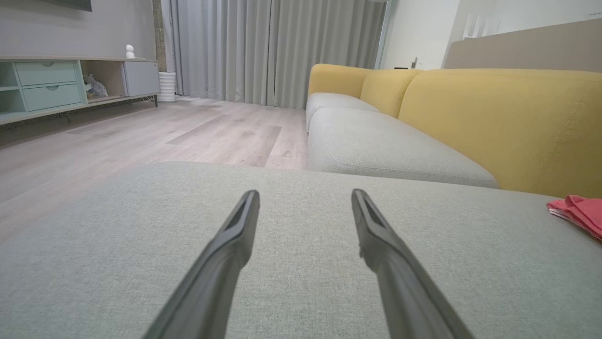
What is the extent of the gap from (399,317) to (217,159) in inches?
58.43

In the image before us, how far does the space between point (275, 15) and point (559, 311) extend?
3.792 metres

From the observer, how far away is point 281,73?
3.485 m

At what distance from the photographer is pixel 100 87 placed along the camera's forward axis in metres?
2.040

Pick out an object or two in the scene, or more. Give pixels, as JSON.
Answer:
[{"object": "garment", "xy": [581, 214]}]

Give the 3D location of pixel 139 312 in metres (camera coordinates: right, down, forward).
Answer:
(-0.131, 0.115, 0.182)

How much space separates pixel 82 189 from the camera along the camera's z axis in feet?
3.229

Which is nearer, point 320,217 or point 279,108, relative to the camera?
point 320,217

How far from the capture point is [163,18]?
3.040 metres

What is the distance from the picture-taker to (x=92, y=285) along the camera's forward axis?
19.9 centimetres

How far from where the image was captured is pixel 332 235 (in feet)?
0.933

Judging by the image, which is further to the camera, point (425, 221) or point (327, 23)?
point (327, 23)

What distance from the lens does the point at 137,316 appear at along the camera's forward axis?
17.9 cm

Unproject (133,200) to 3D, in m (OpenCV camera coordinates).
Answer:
(-0.234, 0.044, 0.326)

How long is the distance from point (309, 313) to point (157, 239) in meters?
0.182

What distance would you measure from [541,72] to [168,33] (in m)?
3.927

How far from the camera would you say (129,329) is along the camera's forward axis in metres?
0.170

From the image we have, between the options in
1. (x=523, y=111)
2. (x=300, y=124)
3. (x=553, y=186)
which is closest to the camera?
(x=553, y=186)
